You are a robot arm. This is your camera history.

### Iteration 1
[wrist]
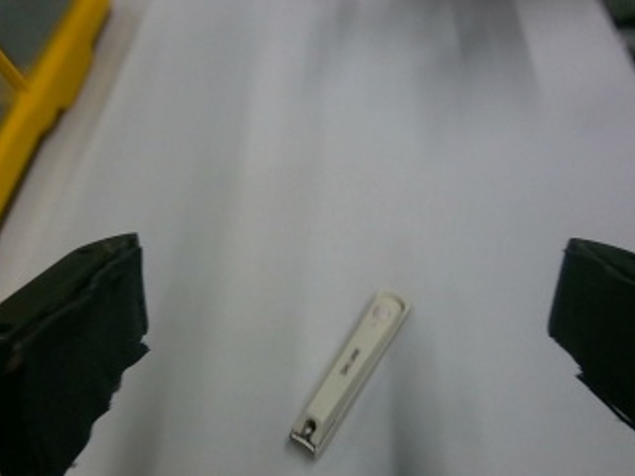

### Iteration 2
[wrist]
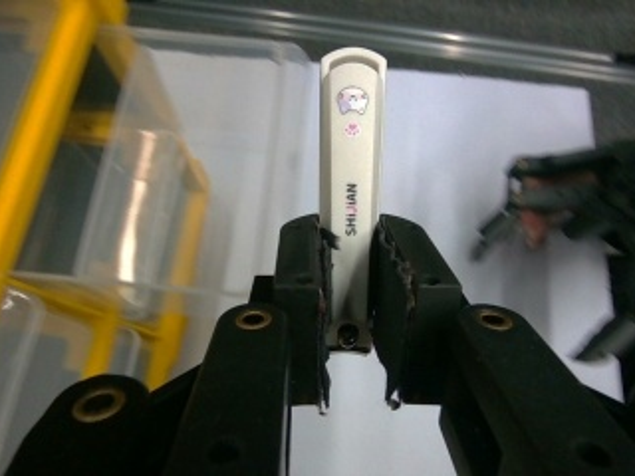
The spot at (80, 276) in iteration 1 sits 7.2 centimeters from the camera.
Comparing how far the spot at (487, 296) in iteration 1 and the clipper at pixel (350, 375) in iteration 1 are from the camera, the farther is the spot at (487, 296) in iteration 1.
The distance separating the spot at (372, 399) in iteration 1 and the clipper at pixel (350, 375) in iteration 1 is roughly 1.7 centimeters.
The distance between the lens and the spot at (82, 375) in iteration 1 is 6.9 centimeters.
